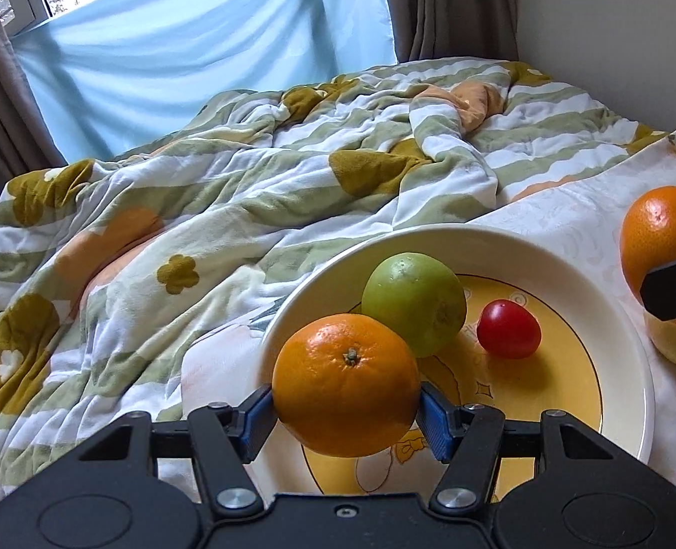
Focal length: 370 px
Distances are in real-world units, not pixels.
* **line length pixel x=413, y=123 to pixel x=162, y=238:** 50cm
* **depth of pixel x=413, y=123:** 67cm
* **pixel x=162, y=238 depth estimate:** 57cm
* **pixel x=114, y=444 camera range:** 7cm
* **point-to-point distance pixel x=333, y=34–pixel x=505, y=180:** 97cm
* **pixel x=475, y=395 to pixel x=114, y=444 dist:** 16cm
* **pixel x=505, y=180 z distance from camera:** 58cm
